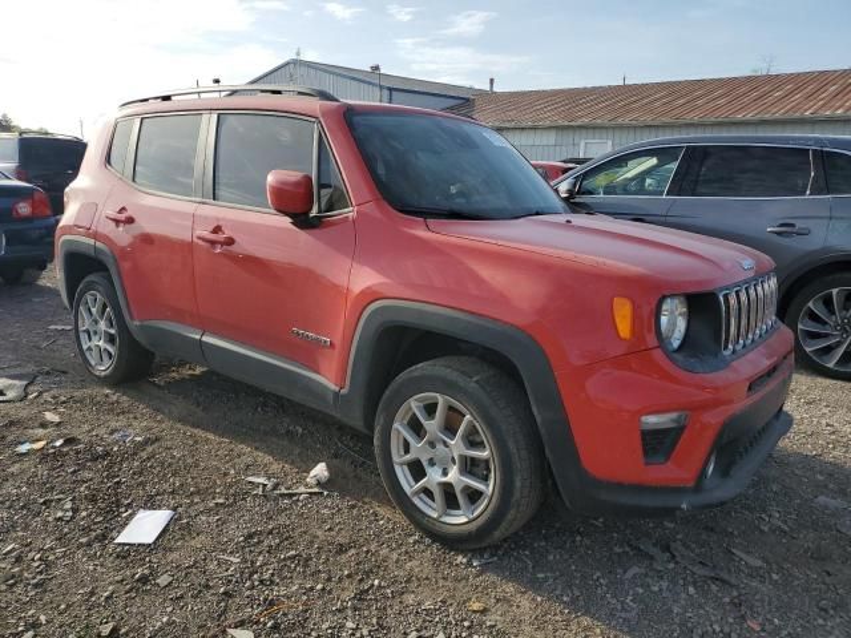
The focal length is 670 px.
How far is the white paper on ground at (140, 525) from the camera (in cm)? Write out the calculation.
Edges: (113, 542), (174, 512)
Physical size ≈ 29.8 cm
Size in the image = √((174 − 113)² + (542 − 512)²) = 68 px
Depth = focal length × physical size / size in the image = 670 × 29.8 / 68 = 293.6 cm
